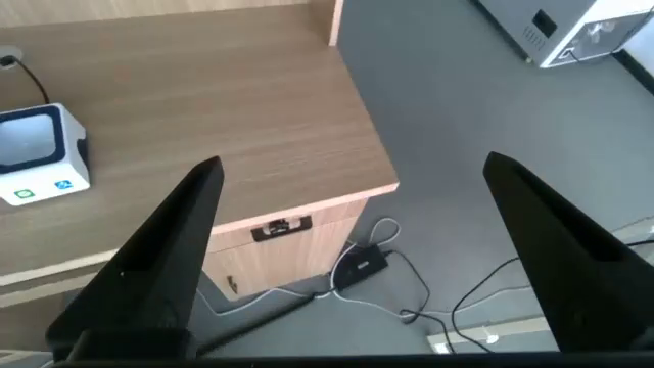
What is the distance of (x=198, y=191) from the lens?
9.8 centimetres

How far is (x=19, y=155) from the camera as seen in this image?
16.31 inches

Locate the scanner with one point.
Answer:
(37, 153)

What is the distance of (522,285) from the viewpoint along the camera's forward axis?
1.272 metres
